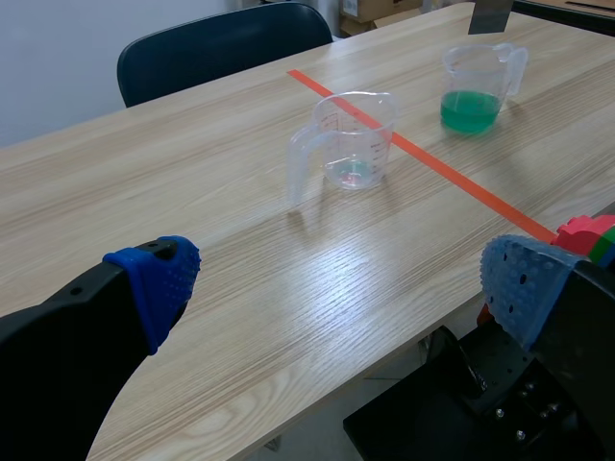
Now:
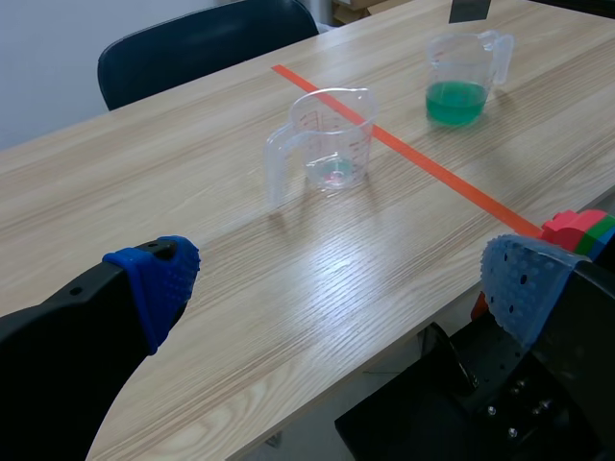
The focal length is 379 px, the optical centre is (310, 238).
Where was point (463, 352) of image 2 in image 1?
[471, 356]
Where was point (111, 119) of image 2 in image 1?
[129, 115]
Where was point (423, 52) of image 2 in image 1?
[436, 63]
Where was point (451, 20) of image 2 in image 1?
[470, 32]
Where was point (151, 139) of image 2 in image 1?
[169, 136]
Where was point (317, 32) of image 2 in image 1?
[331, 39]
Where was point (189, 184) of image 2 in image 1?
[209, 181]
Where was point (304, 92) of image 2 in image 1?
[320, 96]
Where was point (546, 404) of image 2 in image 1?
[554, 407]
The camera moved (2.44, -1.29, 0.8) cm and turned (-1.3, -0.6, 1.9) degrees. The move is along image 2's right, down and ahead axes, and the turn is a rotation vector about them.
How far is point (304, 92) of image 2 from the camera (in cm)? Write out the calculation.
In image 1: (320, 96)
Lens distortion: small
Corrected for the turn = (320, 96) rotated by (1.3, 0.6, -1.9) degrees = (319, 86)
Parallax in x = 319 − 304 = 15 px
Pixels from centre = 319 − 310 = 9 px
Depth = (focal length × move right − pixels from centre × move ahead) ÷ parallax = (379 × 2.44 − 9 × 0.8) ÷ 15 = (924.76 − 7.2) ÷ 15 = 917.56 ÷ 15 = 61.2 cm
